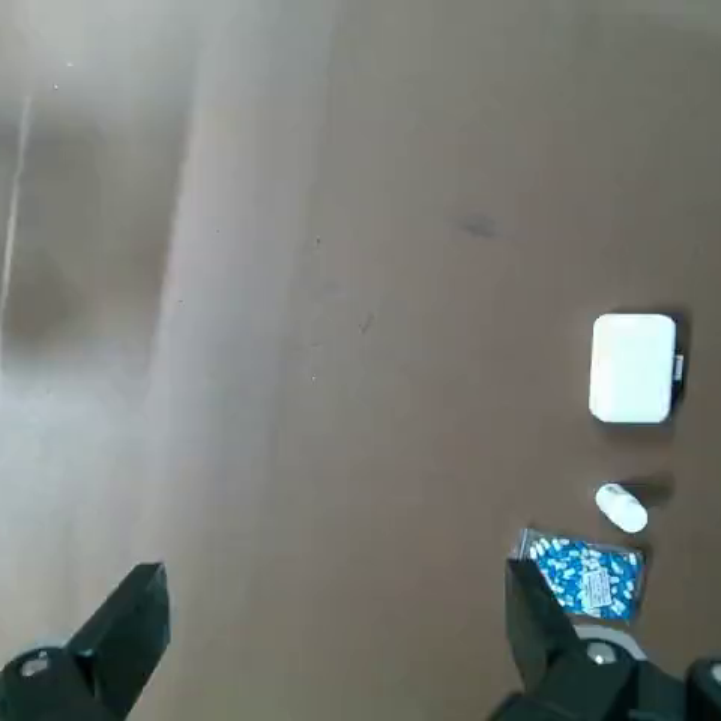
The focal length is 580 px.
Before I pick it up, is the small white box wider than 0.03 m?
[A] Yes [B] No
[A]
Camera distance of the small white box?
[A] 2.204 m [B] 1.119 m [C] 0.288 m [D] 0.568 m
[D]
